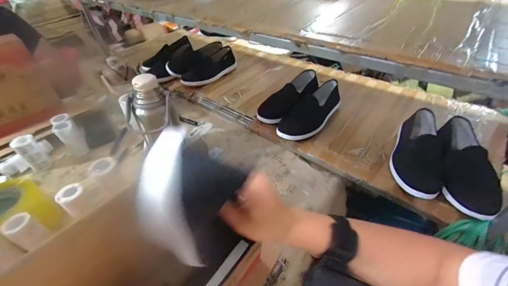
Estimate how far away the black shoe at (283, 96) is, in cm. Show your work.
Opposite edges: (259, 120), (315, 72)
Real size across the view ≈ 22.9 cm
Apparent size = √((315 - 259)² + (120 - 72)²) = 74 px
Focal length ≈ 240 px
Distance from the camera = focal length × real size / apparent size = 240 × 22.9 / 74 = 74.3 cm
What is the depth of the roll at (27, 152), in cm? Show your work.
Opposite edges: (17, 137), (47, 168)
Real size across the view ≈ 11.3 cm
Apparent size = √((47 - 17)² + (168 - 137)²) = 43 px
Distance from the camera = focal length × real size / apparent size = 240 × 11.3 / 43 = 63.1 cm
